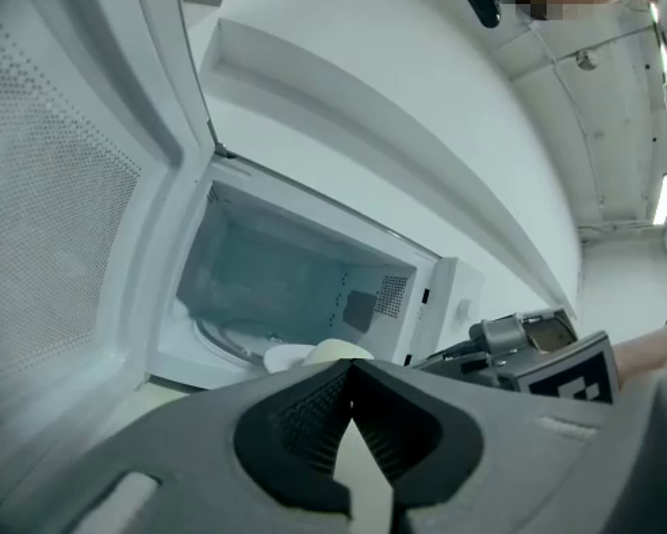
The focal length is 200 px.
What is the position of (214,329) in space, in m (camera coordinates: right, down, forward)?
(-0.170, 0.089, 0.268)

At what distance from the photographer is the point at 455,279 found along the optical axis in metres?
0.271

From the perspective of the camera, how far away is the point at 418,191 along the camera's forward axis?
728 millimetres

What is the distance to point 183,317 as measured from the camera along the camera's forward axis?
247mm

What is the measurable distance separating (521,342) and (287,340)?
0.330 m

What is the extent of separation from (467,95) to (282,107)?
863 mm

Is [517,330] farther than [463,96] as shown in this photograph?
No

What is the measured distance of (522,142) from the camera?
94.4cm

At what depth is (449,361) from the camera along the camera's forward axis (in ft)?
0.479

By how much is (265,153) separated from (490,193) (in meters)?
0.884

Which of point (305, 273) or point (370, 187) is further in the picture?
point (370, 187)

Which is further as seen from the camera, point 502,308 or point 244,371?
point 502,308

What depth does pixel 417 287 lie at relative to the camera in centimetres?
28.5

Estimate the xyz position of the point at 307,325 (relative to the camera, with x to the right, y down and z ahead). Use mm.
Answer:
(-64, 143, 493)

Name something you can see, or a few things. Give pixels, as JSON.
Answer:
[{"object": "plate", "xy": [286, 354]}, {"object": "bun", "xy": [338, 352]}]

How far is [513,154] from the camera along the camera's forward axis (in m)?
0.835

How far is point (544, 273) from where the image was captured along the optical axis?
3.974 feet

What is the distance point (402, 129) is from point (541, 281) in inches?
79.57
